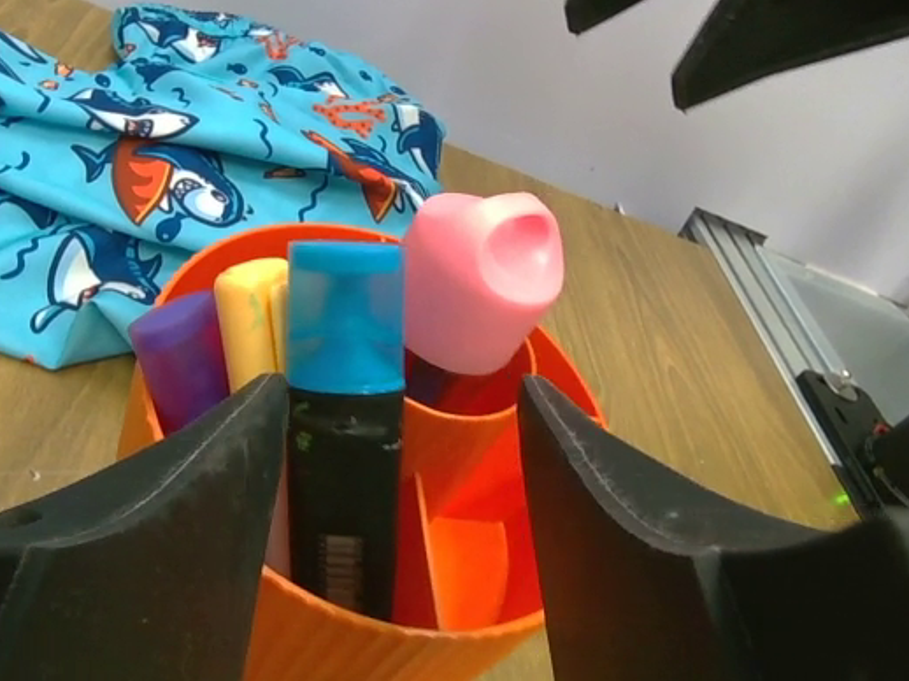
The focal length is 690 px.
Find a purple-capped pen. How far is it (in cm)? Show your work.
Position in the image: (174, 339)
Opposite edges: (144, 376), (222, 349)
Size in pixels = √((222 − 144)² + (376 − 349)²) = 83 px
Real size ≈ 1.9 cm
Depth = focal length × real size ÷ size in pixels = 690 × 1.9 ÷ 83 = 15.8 cm
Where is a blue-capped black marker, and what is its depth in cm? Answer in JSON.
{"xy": [346, 285], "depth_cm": 14.8}
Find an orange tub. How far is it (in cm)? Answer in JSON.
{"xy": [323, 659], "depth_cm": 15.5}
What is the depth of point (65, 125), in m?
0.326
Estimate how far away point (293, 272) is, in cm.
15.1
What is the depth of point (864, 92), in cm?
62.6
